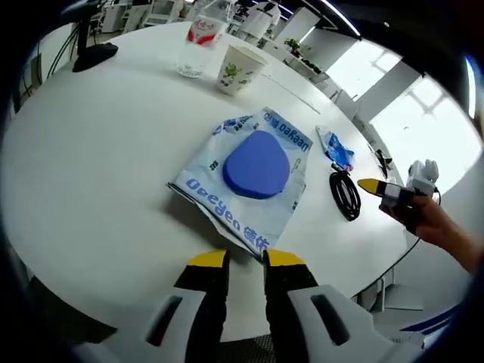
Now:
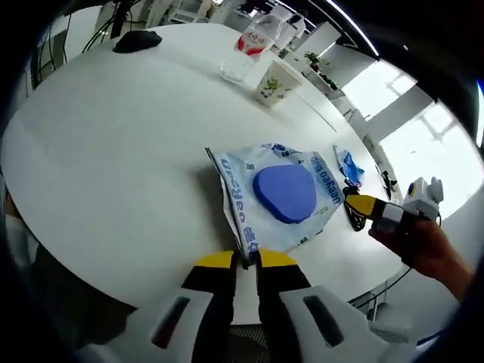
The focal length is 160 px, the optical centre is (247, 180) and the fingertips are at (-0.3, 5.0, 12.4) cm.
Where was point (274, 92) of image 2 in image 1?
[235, 78]
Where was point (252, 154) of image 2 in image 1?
[209, 150]
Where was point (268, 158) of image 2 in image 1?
[225, 142]
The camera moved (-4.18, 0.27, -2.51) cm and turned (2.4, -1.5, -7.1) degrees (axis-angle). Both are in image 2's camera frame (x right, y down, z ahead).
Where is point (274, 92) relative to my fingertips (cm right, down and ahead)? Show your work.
In image 1: (235, 78)
Lens distortion: too large to triangulate
Depth by eye ~ 25.1 cm
Right of the camera ~ 4.9 cm
Down from the camera ~ -15.6 cm
Offset = (right, down, depth) - fingertips = (4.9, -15.6, 25.1) - (-0.3, 5.0, 12.4) = (5.2, -20.6, 12.7) cm
Between the fingers? no
